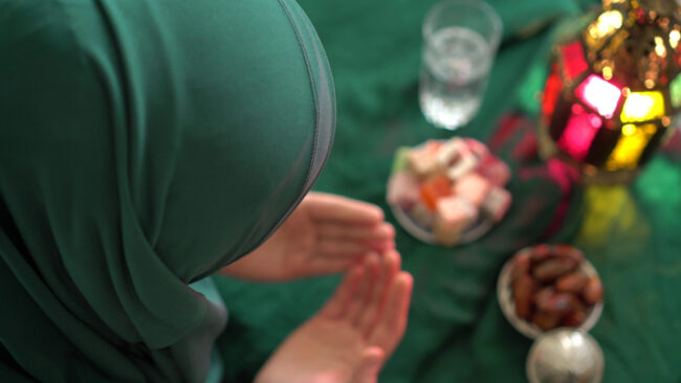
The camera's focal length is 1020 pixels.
### What is the real-world size of the lantern base at its longest? Roughly is fine. Answer in a sentence.
The true length of the lantern base, not its pixel size, is 10 centimeters.

### How much jaw opening does the silver metal bowl at (527, 324) require? Roughly is fine. Answer in a sentence.
For the silver metal bowl at (527, 324), the width is 11 centimeters.

### Find the distance between the lantern base and the camera. Roughly is fine. Answer in a sentence.
The depth of the lantern base is 99 centimeters.

### The lantern base at (583, 167) is how far from the silver metal bowl at (527, 324)? Roughly is fine. Answer in a sentence.
The silver metal bowl at (527, 324) and the lantern base at (583, 167) are 17 centimeters apart.

